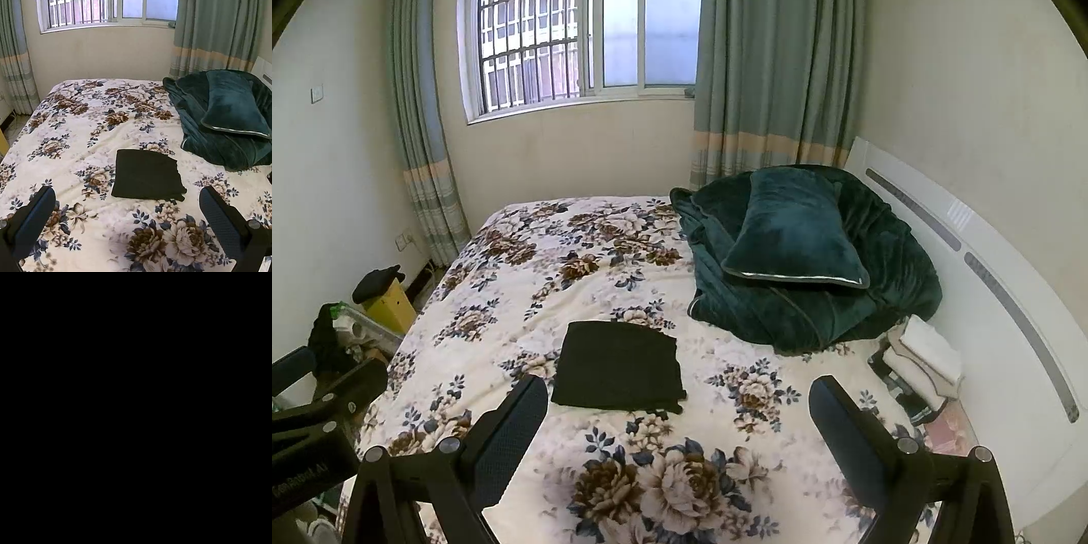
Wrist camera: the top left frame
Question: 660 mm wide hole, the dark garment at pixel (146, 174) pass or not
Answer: Yes.

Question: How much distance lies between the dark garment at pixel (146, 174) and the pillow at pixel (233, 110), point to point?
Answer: I get 646 mm.

